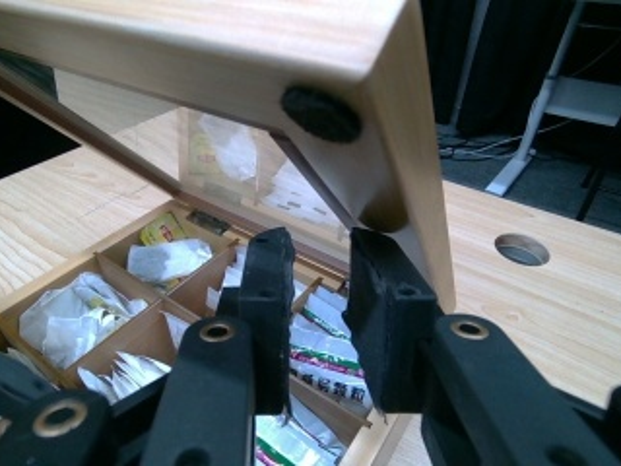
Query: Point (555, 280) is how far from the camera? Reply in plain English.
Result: 39.0 cm or so.
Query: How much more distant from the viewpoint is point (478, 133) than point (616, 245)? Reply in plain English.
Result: I'd say 191.7 cm.
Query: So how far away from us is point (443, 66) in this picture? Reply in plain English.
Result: 224.8 cm from the camera.
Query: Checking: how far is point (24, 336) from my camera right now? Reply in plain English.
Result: The depth is 23.6 cm.
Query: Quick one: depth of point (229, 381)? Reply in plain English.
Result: Approximately 5.9 cm.
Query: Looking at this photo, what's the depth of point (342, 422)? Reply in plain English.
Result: Roughly 20.5 cm.
